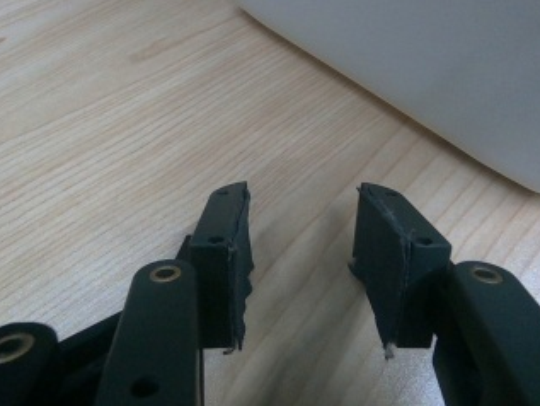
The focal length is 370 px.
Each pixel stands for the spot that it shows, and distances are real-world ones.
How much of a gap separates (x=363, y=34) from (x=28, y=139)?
0.410 feet

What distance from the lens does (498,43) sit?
0.301 ft

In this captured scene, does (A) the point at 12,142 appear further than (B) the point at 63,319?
Yes

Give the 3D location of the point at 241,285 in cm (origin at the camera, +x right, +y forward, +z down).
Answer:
(-0.6, 8.1, 1.8)

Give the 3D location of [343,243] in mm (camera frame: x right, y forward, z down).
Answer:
(22, 112, 12)

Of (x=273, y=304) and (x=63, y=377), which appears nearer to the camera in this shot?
(x=63, y=377)

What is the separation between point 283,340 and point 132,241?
5.4 centimetres

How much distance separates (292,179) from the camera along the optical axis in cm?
12.4

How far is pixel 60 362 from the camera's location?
0.190ft

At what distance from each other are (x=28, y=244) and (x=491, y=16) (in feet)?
0.469

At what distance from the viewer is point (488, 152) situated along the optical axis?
11.5cm

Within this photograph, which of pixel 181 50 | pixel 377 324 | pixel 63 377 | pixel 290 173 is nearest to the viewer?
pixel 63 377

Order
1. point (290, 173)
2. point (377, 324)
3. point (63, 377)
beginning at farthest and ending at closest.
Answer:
point (290, 173), point (377, 324), point (63, 377)

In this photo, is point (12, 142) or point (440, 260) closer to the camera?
point (440, 260)

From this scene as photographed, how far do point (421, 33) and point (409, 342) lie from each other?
84 mm

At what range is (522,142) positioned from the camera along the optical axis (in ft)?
0.342

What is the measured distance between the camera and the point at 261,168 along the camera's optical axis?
0.127 meters

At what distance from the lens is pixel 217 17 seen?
17.0cm

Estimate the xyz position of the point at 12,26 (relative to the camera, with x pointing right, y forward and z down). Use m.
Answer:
(-0.119, 0.170, -0.082)

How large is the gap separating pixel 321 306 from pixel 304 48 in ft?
0.334

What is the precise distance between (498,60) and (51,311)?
0.451ft

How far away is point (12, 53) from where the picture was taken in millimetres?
160

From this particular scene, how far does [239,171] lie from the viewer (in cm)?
12.6
